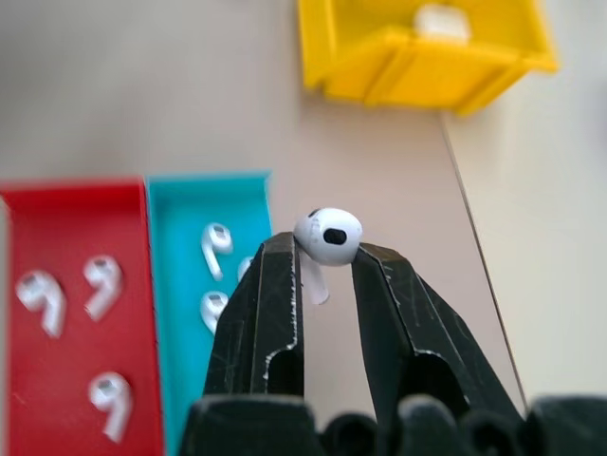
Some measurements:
Camera-to-spot at pixel column 104, row 427 range? Give it in cm. 18.5
how far is the spot at pixel column 116, row 426 from the spot at pixel column 168, row 281 in real life
Give it in cm. 7.5
What is the distance between the camera and the spot at pixel column 116, row 426? Give it in cm. 18.5
